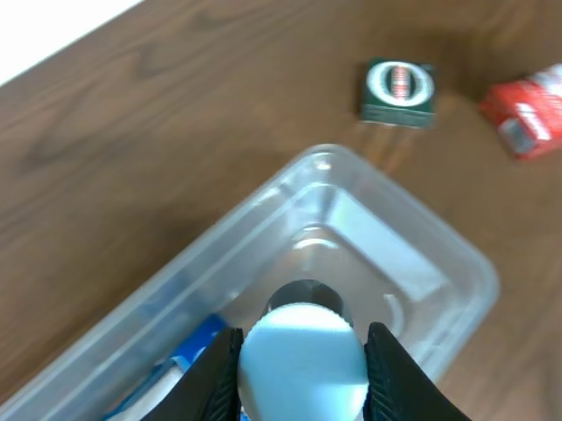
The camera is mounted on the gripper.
I need the actual distance from pixel (4, 221) to pixel (520, 382), not the on-screen one. Report lengths in mm. Roughly is fine. Answer: 421
Using depth, how far is pixel (312, 259) from pixel (403, 229) (mm)? Roughly is fine. Answer: 99
I need the actual distance from pixel (456, 324) to pixel (312, 83), not the on-screen one. Report lengths in mm. Roughly is fine. Answer: 273
